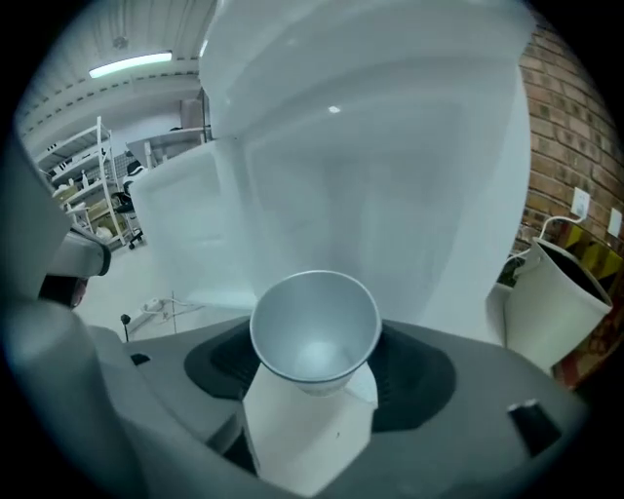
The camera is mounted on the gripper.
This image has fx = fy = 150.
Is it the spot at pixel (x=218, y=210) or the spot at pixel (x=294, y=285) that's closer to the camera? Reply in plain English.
The spot at pixel (x=294, y=285) is closer to the camera.
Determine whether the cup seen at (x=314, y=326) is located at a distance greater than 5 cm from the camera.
Yes
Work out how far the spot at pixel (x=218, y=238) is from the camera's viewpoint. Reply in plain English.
23.3 cm or so.
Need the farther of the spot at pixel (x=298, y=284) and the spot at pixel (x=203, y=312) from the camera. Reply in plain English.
The spot at pixel (x=203, y=312) is deeper.
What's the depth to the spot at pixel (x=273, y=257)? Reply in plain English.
It's 23.5 cm away.
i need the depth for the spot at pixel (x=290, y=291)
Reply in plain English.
Depth: 9.3 cm.
